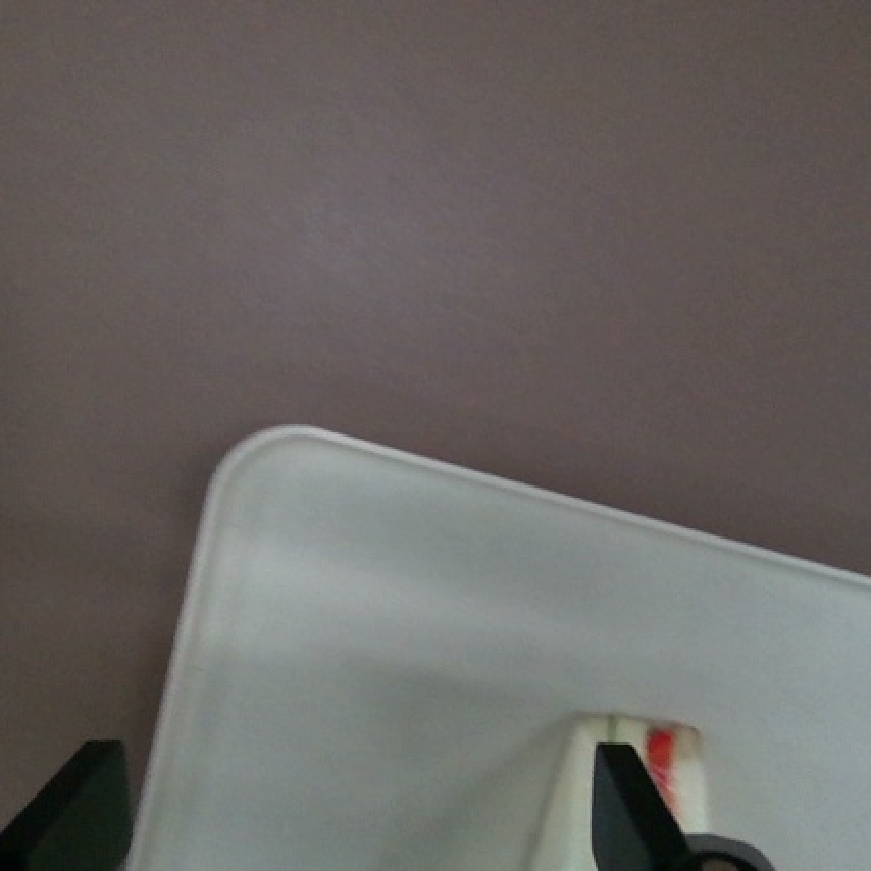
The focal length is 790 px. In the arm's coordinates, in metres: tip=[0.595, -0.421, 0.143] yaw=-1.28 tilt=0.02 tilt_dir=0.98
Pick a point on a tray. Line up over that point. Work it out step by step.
Tray: pixel (382, 615)
Where the gripper would land: (395, 583)
Gap right in the picture: about -0.006 m
Gap up in the picture: about -0.012 m
Picture right, in the arm's axes = (cos(yaw), sin(yaw)) = (cos(-1.28), sin(-1.28)) = (0.287, -0.958)
Picture up, in the arm's axes = (-sin(yaw), cos(yaw)) = (0.958, 0.287)
Move = gap right * picture right + gap up * picture up = -0.006 * (0.287, -0.958) + (-0.012) * (0.958, 0.287) = (-0.013, 0.002) m
New position = tip + move = (0.595, -0.421) + (-0.013, 0.002) = (0.582, -0.419) m
Distance to move = sqrt((-0.013)^2 + 0.002^2) = 0.013 m
Already lined up (within 0.02 m)? 0.013 < 0.02, so yes
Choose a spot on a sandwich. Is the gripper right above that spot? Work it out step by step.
Sandwich: pixel (553, 867)
Where the gripper would land: (395, 583)
Gap right in the picture: about 0.062 m
Gap up in the picture: about -0.119 m
Picture right, in the arm's axes = (cos(yaw), sin(yaw)) = (cos(-1.28), sin(-1.28)) = (0.287, -0.958)
Picture up, in the arm's axes = (-sin(yaw), cos(yaw)) = (0.958, 0.287)
Move = gap right * picture right + gap up * picture up = 0.062 * (0.287, -0.958) + (-0.119) * (0.958, 0.287) = (-0.096, -0.094) m
New position = tip + move = (0.595, -0.421) + (-0.096, -0.094) = (0.499, -0.515) m
Distance to move = sqrt((-0.096)^2 + (-0.094)^2) = 0.134 m
Lined up (within 0.02 m)? 0.134 >= 0.02, so no
